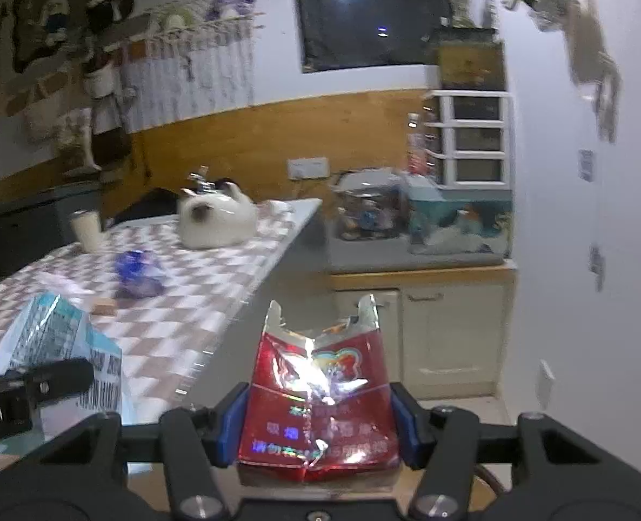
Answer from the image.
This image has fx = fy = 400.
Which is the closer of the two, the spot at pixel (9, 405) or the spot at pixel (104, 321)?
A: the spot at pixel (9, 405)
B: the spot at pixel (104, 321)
A
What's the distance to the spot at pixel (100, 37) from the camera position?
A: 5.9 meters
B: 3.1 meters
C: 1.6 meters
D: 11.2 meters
C
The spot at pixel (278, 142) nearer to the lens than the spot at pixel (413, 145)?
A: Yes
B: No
B
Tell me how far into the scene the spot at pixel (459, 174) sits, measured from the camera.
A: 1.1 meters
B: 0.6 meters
A
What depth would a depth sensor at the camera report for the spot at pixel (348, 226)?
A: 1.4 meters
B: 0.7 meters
A
